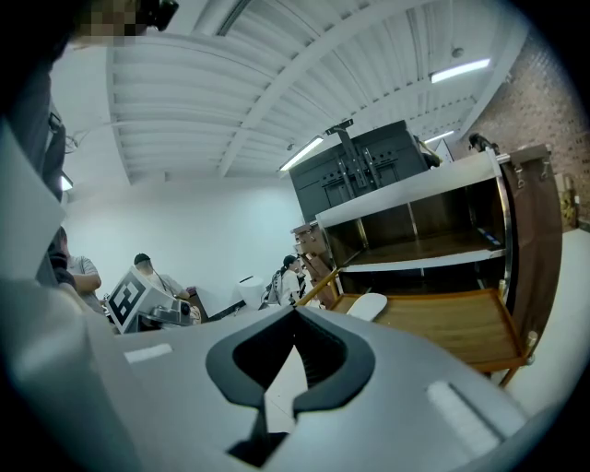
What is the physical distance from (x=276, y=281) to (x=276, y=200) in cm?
222.8

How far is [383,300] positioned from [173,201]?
308.8cm

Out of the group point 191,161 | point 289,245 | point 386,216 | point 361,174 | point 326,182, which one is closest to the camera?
point 386,216

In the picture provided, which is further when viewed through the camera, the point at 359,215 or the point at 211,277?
the point at 211,277

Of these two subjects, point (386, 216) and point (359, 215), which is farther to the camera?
point (386, 216)

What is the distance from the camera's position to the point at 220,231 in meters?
2.436

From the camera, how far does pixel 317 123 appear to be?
2.230 m

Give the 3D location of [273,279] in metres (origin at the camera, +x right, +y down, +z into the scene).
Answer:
(-0.303, 0.587, 1.797)

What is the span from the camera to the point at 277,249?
10.251 feet

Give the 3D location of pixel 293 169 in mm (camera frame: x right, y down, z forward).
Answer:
(-25, -677, 1333)

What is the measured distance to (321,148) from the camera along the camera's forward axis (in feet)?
9.831

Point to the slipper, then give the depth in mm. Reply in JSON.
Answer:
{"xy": [366, 305], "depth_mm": 472}

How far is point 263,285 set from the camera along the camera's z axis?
2.154 metres

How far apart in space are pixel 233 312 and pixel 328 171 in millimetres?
2628

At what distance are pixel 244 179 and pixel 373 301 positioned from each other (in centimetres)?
332.1

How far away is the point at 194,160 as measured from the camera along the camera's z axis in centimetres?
208.5

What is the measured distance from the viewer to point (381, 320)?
39.8 cm

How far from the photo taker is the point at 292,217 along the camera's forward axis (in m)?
3.614
